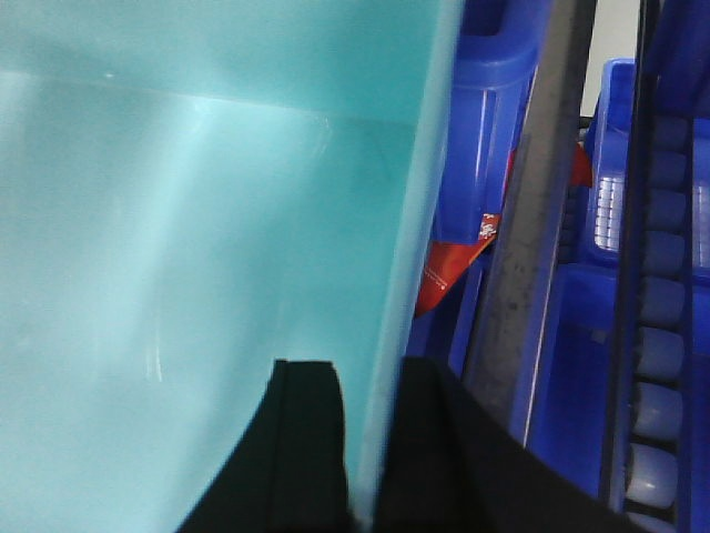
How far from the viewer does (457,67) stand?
7.48 inches

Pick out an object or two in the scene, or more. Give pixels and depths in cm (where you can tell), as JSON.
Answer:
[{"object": "grey rail", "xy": [534, 243], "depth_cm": 31.6}, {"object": "red tag", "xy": [450, 267]}]

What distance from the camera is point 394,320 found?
11.0 cm

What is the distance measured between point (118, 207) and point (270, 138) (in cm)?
6.8

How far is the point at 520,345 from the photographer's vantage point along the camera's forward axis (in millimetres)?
286

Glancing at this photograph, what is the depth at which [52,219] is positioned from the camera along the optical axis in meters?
0.224

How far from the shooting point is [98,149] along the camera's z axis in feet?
0.765

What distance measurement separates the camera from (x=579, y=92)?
1.189ft

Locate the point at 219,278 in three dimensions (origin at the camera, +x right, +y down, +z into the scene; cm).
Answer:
(-5.5, 1.2, 22.3)

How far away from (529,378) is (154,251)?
191mm

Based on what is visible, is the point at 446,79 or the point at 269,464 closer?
the point at 269,464

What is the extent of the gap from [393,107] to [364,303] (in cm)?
8.3

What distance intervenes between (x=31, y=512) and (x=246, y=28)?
19.6cm

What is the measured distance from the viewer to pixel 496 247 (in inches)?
12.48

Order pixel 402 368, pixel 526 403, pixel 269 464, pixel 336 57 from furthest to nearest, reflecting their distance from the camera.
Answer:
pixel 526 403 > pixel 336 57 > pixel 402 368 > pixel 269 464

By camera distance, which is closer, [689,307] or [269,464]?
[269,464]

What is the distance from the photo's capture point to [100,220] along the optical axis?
224mm

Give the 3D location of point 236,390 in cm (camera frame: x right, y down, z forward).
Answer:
(-4.8, 5.8, 22.5)
